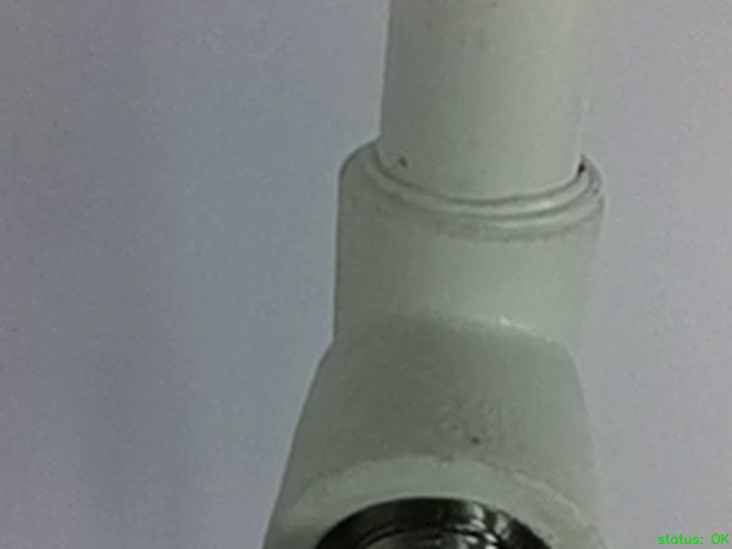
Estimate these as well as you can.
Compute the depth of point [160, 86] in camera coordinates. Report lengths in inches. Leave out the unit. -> 19.1
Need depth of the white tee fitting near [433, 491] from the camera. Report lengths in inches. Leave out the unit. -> 3.5
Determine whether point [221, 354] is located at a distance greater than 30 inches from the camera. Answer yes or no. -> No.
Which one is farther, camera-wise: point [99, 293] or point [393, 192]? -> point [99, 293]
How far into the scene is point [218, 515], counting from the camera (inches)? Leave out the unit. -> 20.2
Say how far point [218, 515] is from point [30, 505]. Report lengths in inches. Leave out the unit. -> 4.6
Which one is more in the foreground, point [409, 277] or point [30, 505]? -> point [409, 277]
